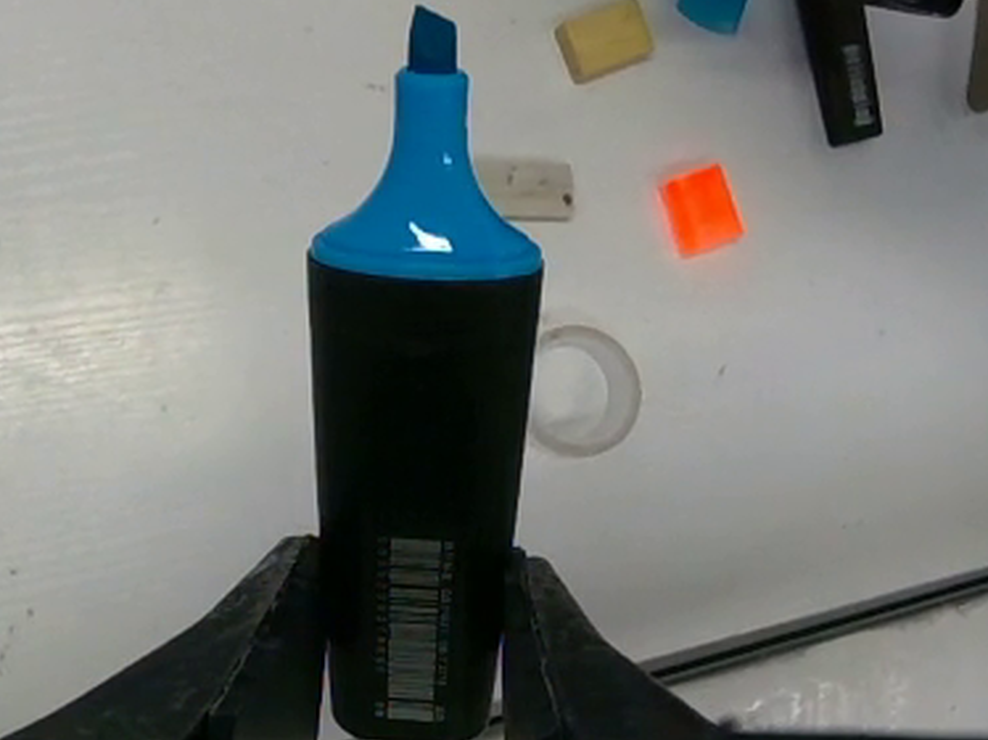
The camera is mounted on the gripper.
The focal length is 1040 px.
| the orange cap measured width (meters) | 0.028 |
| camera-to-orange cap distance (meters) | 0.414 |
